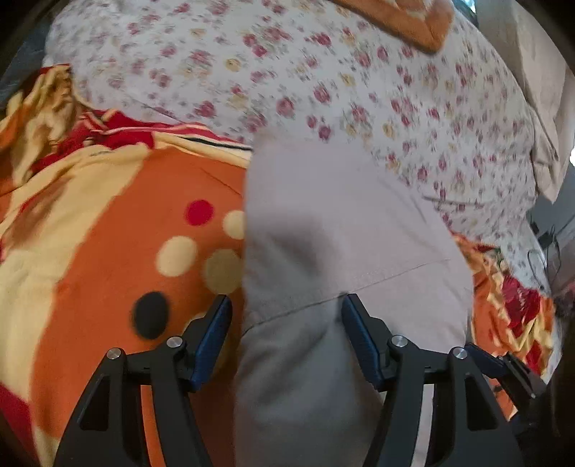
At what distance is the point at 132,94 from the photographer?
22.6cm

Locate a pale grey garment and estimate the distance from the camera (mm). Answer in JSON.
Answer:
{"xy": [341, 251], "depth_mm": 131}

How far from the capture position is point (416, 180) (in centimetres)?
33.4

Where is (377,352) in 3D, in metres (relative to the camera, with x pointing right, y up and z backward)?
(0.034, -0.042, -0.071)

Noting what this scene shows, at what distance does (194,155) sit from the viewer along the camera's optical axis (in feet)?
0.79

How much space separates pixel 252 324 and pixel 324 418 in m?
0.06

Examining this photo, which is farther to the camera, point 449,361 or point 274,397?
point 274,397

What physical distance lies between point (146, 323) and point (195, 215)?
103 millimetres

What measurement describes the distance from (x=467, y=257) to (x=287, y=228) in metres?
0.38

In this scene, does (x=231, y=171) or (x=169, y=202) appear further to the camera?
(x=231, y=171)

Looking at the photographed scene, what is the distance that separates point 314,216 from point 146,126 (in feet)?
0.98

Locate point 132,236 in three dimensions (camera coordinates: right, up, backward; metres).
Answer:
(-0.121, 0.004, -0.142)

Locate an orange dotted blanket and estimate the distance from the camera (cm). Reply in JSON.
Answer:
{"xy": [107, 251], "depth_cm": 12.4}

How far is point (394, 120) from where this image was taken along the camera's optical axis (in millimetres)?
295

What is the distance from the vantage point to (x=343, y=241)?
0.443 ft

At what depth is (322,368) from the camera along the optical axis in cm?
9.0

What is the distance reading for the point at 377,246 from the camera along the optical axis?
140 mm

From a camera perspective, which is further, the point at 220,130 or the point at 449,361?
the point at 220,130

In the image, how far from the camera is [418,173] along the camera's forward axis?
330 millimetres
